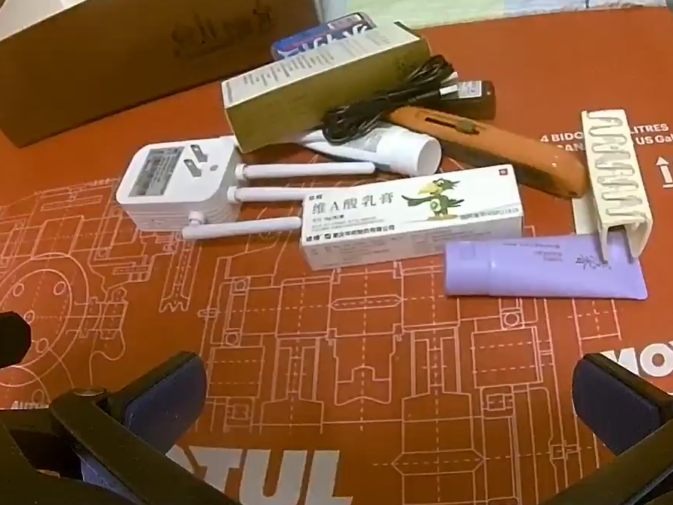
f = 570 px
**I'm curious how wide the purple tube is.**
Approx. 3.2 centimetres.

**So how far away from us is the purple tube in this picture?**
Approx. 28.6 centimetres.

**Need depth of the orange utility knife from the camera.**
Approx. 31.4 centimetres.

